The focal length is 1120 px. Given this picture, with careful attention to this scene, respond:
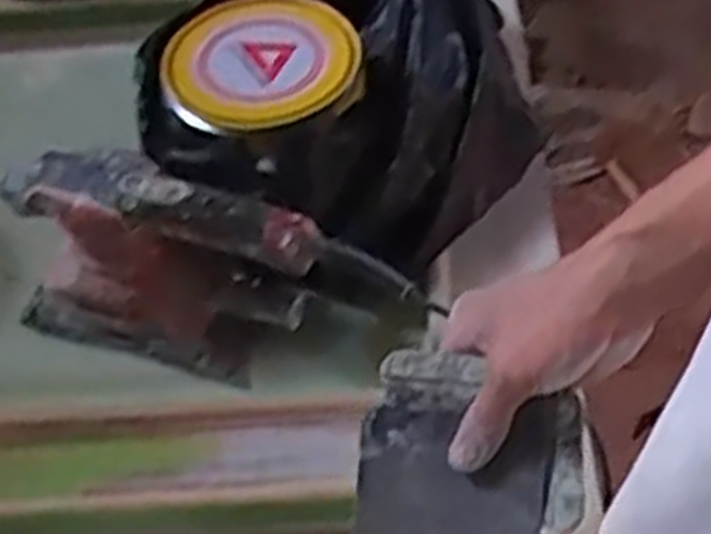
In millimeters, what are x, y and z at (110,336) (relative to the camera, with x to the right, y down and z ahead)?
(-188, 54, 874)

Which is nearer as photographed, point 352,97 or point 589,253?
point 589,253

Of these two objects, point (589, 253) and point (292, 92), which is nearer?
point (589, 253)

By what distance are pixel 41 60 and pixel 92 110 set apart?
0.088 m

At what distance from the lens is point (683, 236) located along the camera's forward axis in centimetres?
57.9

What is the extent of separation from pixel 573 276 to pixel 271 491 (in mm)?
311

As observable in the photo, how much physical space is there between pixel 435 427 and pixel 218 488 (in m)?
0.226

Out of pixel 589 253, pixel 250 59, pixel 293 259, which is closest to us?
pixel 589 253

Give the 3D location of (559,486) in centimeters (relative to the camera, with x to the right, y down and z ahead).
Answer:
(11.6, 12.4, 62.4)

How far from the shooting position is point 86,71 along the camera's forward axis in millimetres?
1141

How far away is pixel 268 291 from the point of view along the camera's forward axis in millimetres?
858

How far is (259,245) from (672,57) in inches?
66.46

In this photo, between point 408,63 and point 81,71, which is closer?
point 408,63

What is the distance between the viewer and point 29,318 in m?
0.912

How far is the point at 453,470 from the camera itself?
62.7cm

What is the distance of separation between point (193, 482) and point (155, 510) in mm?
33

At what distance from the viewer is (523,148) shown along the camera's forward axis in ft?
3.036

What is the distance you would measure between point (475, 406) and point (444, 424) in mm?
32

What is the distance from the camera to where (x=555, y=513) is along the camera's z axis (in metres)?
0.618

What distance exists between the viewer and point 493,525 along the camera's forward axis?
2.046 feet

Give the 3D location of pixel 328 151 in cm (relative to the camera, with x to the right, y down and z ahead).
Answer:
(-1.9, -8.4, 83.8)

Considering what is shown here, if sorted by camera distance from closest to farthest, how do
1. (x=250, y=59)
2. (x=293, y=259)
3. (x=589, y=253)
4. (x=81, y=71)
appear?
(x=589, y=253), (x=293, y=259), (x=250, y=59), (x=81, y=71)

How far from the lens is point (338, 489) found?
0.792 metres
